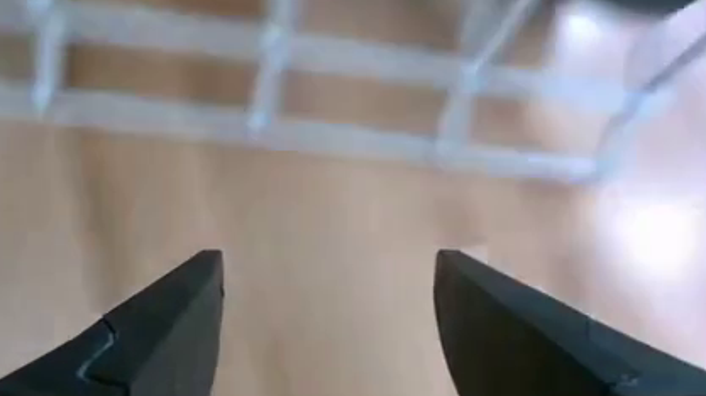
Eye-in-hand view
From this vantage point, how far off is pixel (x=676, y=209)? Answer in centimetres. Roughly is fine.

23 cm.

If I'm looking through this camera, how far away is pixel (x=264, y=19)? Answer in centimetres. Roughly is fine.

20 cm.

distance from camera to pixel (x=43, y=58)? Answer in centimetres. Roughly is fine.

17 cm.

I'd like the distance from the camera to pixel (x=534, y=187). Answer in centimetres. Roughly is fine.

21 cm.

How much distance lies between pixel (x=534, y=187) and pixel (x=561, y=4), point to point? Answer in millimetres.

93 mm.

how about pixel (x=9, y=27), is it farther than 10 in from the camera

Nope.

